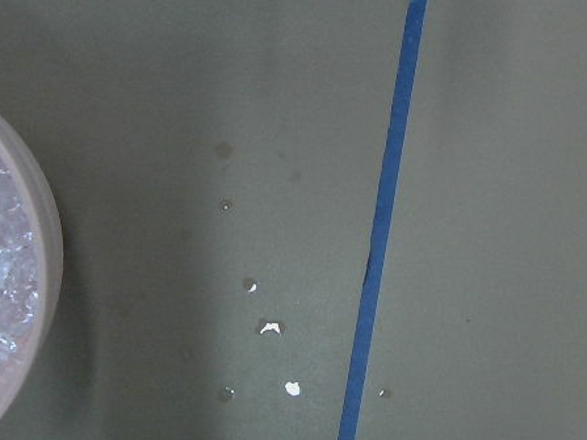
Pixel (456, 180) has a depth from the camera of 34.6cm.
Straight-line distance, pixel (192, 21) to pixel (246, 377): 20.6cm.
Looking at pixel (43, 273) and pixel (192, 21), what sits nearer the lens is pixel (43, 273).
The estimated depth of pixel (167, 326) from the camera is 36.0cm.
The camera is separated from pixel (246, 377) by 36.5cm.
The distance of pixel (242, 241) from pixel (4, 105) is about 14.9cm.
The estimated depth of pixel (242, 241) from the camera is 35.2cm.
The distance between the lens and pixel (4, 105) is 33.9cm.
